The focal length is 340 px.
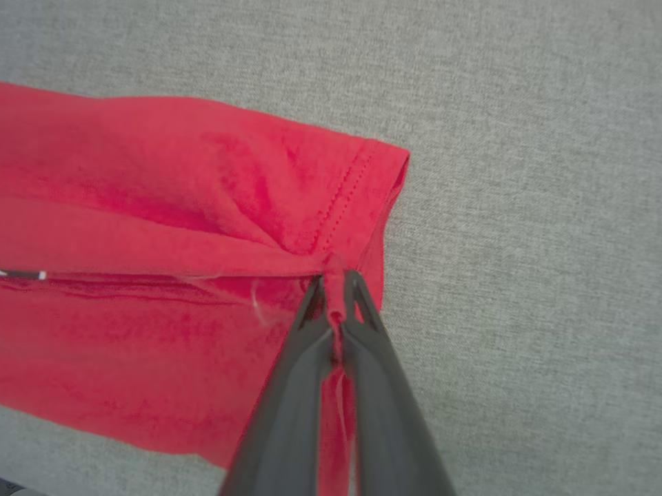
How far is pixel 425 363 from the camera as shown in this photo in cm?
13.4

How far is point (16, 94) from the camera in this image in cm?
14.3

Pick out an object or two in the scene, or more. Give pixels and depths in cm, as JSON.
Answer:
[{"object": "red hem", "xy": [360, 200], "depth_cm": 12.6}]

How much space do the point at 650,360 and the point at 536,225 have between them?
0.226 feet

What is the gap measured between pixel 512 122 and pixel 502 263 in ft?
0.19

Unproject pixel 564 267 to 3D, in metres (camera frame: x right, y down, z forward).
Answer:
(0.092, 0.008, 0.133)

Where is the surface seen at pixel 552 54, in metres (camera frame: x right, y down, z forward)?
(0.094, -0.082, 0.141)

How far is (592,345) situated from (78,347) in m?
0.21

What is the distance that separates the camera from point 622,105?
0.14 metres

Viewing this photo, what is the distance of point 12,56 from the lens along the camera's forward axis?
0.494ft

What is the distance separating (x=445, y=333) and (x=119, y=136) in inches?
5.83

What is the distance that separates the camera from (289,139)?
132 mm

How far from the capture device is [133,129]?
0.13m

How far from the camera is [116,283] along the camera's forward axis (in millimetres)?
138

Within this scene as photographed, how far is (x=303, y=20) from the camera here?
5.75 inches
